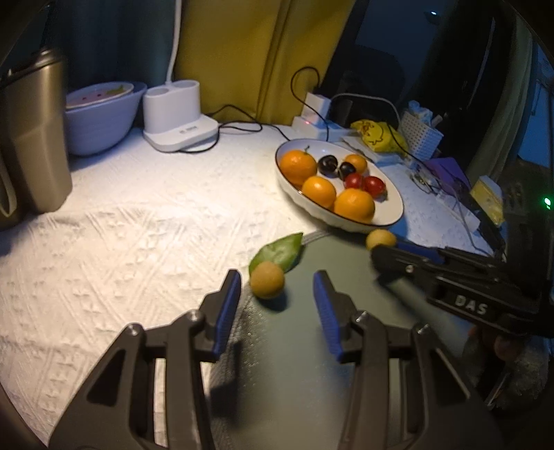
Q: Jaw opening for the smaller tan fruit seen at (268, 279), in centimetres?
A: 2.3 centimetres
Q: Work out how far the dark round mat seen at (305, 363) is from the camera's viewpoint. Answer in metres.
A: 0.117 metres
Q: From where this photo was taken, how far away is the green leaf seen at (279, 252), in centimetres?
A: 17.0 centimetres
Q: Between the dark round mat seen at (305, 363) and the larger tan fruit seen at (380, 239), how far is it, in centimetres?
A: 11.6 centimetres
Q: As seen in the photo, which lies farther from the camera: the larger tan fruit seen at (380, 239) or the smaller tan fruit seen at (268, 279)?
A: The larger tan fruit
